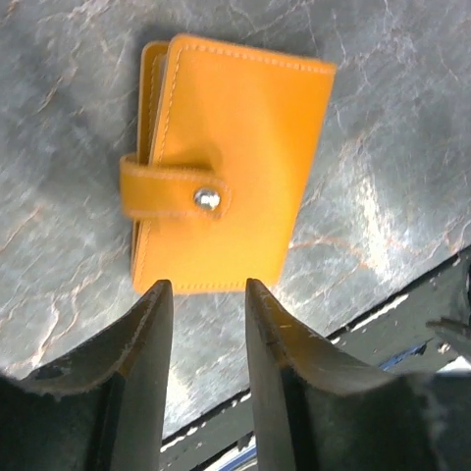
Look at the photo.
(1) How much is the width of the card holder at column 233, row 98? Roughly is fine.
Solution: Approximately 8 cm
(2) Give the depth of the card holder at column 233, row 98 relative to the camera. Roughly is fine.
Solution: Approximately 15 cm
